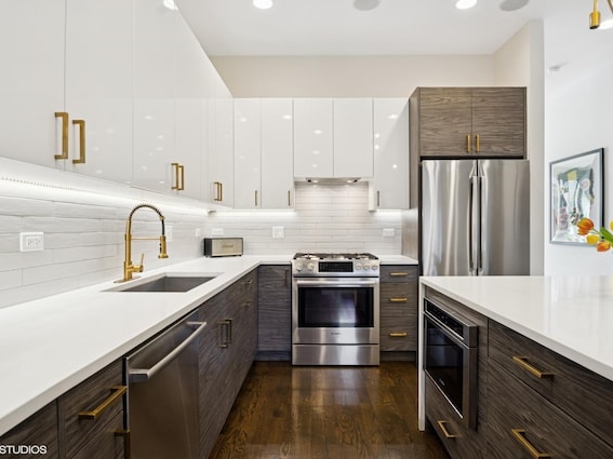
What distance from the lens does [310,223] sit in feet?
12.4

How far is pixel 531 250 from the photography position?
10.1ft

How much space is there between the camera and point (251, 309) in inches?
113

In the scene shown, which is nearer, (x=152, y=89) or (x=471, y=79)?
(x=152, y=89)

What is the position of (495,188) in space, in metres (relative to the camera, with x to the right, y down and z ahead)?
(1.57, -0.34, 3.05)

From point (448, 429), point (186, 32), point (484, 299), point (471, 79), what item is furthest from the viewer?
point (471, 79)

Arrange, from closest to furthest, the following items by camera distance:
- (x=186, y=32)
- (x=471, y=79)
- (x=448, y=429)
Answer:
1. (x=448, y=429)
2. (x=186, y=32)
3. (x=471, y=79)

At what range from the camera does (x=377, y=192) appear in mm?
3407

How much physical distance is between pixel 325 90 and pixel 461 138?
1.42 meters

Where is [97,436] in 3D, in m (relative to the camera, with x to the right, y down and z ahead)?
(-0.49, 0.49, 0.85)

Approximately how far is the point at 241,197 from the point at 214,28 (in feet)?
4.83

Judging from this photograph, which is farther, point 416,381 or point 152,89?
point 416,381

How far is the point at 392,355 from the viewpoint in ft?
10.6

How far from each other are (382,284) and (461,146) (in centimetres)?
137

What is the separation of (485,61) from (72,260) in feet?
13.0

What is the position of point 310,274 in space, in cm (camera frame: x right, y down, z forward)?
(4, 39, 314)

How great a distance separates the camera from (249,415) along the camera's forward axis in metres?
2.31

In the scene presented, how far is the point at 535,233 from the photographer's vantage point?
3099 mm

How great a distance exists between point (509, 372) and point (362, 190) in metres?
2.70

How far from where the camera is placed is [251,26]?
124 inches

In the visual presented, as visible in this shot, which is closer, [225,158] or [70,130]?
[70,130]

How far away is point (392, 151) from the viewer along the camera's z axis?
3.42 m

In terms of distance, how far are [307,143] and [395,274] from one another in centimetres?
145
